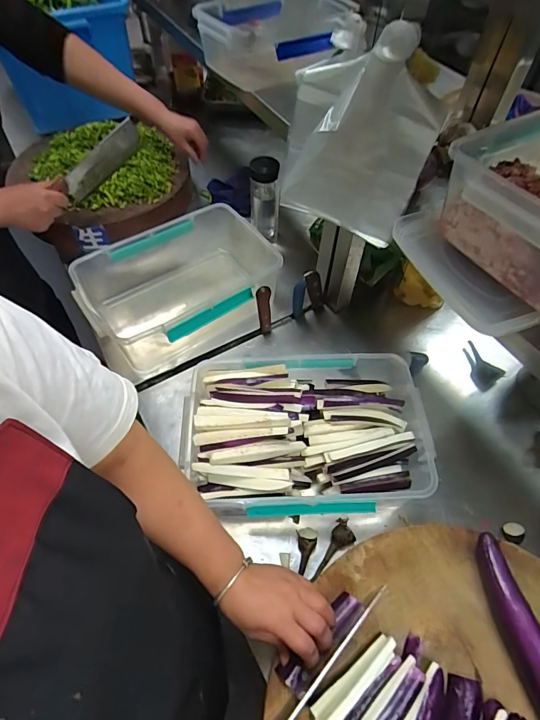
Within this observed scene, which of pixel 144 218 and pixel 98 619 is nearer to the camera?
pixel 98 619

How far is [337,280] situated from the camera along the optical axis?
867mm

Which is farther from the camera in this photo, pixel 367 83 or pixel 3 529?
pixel 367 83

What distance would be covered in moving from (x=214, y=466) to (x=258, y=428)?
8.6cm

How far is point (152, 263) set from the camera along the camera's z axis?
1.014 m

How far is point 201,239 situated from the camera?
3.330ft

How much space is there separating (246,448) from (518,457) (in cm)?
50.4

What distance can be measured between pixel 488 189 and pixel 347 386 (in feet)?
1.248

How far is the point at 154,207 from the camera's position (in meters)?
0.987

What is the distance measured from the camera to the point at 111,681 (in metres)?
0.213

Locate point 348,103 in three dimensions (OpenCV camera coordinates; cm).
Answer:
(10.4, -33.8, 53.3)

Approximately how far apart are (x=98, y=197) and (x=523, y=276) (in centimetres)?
89.8

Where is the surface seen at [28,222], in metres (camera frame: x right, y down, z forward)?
(-0.455, -0.260, 0.764)

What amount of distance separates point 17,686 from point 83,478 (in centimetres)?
10.0

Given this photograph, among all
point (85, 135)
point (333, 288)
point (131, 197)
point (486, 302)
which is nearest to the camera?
point (486, 302)

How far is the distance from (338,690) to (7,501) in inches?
18.11

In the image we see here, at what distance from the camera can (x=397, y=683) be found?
1.540 feet

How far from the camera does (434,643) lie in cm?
50.8

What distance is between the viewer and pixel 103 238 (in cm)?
95.9

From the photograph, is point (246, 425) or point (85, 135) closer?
point (246, 425)

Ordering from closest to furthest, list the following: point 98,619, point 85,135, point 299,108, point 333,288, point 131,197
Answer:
point 98,619 → point 299,108 → point 333,288 → point 131,197 → point 85,135

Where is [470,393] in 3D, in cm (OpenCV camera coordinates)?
(42.2, 7.0, 85.2)

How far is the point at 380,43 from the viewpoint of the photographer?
0.498 metres
